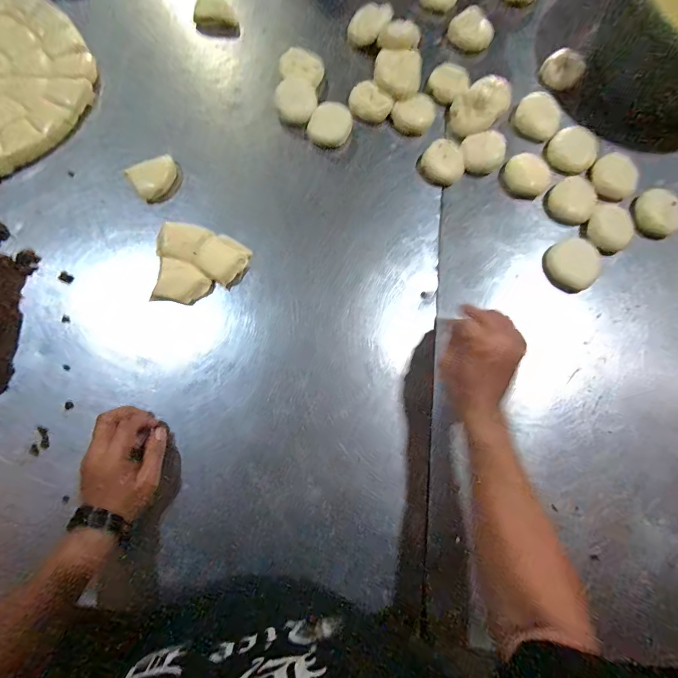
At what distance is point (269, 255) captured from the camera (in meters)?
0.515

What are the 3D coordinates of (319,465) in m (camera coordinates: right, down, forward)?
(-0.025, 0.157, 0.474)

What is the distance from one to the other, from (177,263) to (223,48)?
1.208 ft

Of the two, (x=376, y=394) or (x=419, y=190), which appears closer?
(x=376, y=394)

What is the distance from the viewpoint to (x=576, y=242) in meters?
0.520

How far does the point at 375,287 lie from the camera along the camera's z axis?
0.511 meters

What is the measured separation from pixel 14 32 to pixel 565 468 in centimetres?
99.0

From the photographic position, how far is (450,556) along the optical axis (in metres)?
0.416

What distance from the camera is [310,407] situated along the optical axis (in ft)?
1.609

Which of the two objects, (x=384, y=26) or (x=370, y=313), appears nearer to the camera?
(x=370, y=313)

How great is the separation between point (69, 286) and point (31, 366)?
11.1 centimetres

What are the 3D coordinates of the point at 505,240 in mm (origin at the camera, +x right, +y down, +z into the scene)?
(233, -138, 532)

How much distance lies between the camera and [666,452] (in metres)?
0.473

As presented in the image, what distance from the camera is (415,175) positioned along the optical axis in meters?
0.548

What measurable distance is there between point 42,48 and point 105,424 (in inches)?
22.22

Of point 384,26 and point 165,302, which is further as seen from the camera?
point 384,26

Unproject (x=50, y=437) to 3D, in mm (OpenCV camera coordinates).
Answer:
(-354, 121, 468)

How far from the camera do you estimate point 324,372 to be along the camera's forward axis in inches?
19.41

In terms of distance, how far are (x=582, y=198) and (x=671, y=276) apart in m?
0.163

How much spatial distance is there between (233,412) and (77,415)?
0.194 m

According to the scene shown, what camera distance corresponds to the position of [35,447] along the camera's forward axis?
463 millimetres
